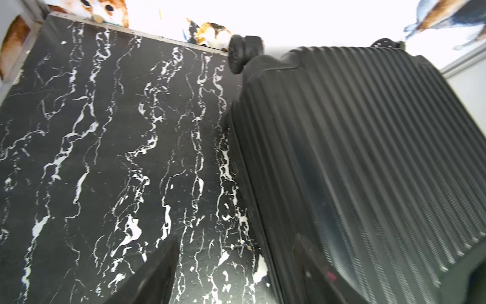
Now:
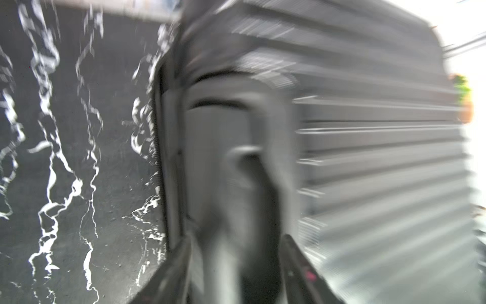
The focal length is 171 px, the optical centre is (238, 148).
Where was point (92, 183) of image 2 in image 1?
[104, 126]
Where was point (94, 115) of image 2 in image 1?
[120, 86]
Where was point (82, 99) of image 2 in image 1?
[115, 76]
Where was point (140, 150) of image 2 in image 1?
[144, 112]
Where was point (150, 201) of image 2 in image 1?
[142, 148]
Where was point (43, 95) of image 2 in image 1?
[94, 71]
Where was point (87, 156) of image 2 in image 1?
[107, 109]
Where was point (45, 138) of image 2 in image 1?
[85, 93]
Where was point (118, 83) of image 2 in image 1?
[141, 71]
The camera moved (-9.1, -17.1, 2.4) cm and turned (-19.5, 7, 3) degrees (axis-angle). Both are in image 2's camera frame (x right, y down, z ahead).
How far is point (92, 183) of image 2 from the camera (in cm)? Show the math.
In image 1: (104, 126)
Lens distortion: small
With the camera's turn undone = (104, 126) rotated by (19.5, -7, -3) degrees = (45, 64)
Disparity in y = 64 - 183 = -119 px
Pixels from centre = 64 - 148 = -84 px
Depth = (focal length * move down - pixels from centre * move ahead) / disparity = (171 * (-17.1) - (-84) * 2.4) / (-119) = (-2924.1 - (-201.6)) / (-119) = -2722.5 / (-119) = 22.9 cm
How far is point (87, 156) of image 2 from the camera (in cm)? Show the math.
In image 1: (107, 109)
Lens distortion: small
With the camera's turn undone = (107, 109) rotated by (19.5, -7, -3) degrees = (40, 40)
Disparity in y = 40 - 156 = -116 px
Pixels from centre = 40 - 148 = -108 px
Depth = (focal length * move down - pixels from centre * move ahead) / disparity = (171 * (-17.1) - (-108) * 2.4) / (-116) = (-2924.1 - (-259.2)) / (-116) = -2664.9 / (-116) = 23.0 cm
